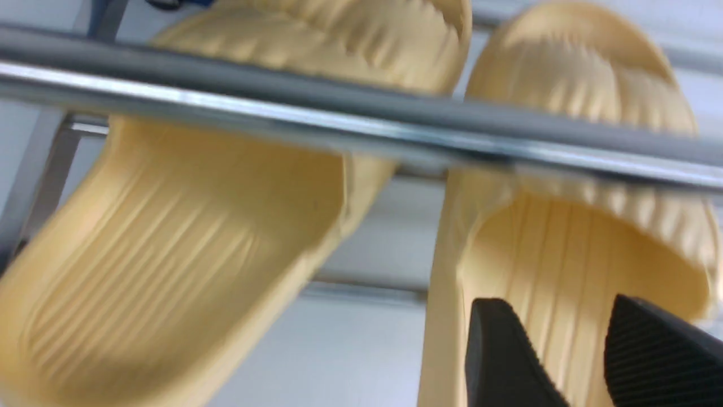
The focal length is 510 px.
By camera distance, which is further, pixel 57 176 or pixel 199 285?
pixel 57 176

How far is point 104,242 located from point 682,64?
1.215 feet

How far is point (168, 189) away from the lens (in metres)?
0.20

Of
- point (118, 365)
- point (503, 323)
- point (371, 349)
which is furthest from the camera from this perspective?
point (371, 349)

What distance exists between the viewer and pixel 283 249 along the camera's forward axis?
191 mm

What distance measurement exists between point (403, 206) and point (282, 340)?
0.10m

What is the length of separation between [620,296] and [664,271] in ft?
0.33

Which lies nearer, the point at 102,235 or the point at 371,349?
the point at 102,235

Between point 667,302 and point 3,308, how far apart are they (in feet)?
0.78

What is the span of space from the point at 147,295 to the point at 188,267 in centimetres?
1.7

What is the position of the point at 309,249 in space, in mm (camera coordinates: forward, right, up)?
(184, -20, -14)

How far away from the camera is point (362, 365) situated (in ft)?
0.90

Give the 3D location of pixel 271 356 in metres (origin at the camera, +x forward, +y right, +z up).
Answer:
(0.270, -0.049, -0.078)

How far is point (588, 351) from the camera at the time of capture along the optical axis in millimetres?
191

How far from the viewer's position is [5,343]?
0.17 meters

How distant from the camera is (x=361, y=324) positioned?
0.919ft

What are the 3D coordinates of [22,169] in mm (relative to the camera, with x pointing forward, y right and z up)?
(283, -189, 22)

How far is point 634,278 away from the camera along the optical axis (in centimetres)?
20.3

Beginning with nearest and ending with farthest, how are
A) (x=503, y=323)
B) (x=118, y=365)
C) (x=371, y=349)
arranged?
(x=503, y=323)
(x=118, y=365)
(x=371, y=349)

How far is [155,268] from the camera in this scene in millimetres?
186

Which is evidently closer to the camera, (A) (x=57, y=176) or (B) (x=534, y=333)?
(B) (x=534, y=333)

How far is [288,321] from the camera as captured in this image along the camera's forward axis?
27.7 centimetres

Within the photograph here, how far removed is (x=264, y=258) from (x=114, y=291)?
0.173ft
